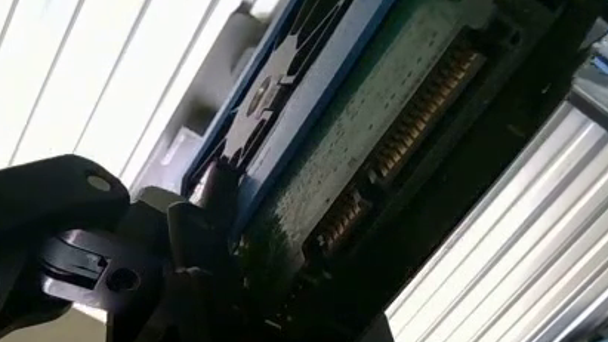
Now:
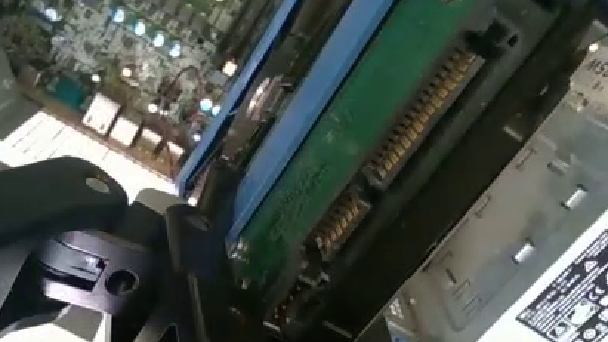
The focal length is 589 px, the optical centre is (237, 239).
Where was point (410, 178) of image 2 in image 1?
moved
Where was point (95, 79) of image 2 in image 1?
out of view
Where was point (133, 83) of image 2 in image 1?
out of view
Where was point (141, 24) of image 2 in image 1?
out of view
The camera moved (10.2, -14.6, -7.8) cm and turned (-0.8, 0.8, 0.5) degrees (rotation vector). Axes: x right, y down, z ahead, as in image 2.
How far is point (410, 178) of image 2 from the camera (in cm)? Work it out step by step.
In image 1: it moved, so can't triangulate
Depth ~ 9.8 cm
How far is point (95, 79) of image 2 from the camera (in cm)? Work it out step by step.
In image 1: out of view, so can't triangulate
Depth ~ 39.4 cm
